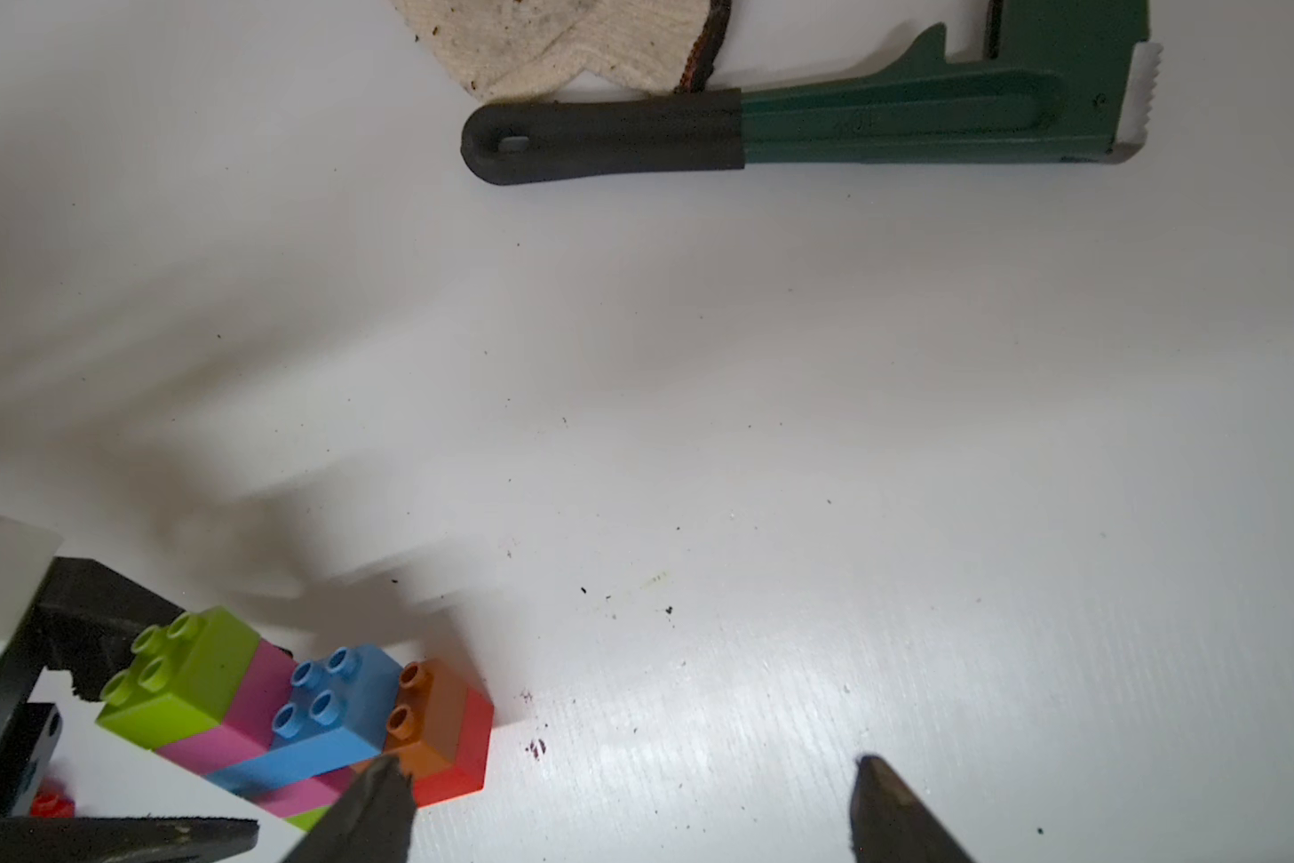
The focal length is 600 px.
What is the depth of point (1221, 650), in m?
0.193
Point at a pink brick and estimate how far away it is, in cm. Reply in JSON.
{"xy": [242, 738], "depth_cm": 19.8}
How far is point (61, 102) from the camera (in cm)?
27.7
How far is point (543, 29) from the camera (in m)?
0.219
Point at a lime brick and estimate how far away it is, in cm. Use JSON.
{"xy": [170, 693], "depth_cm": 18.6}
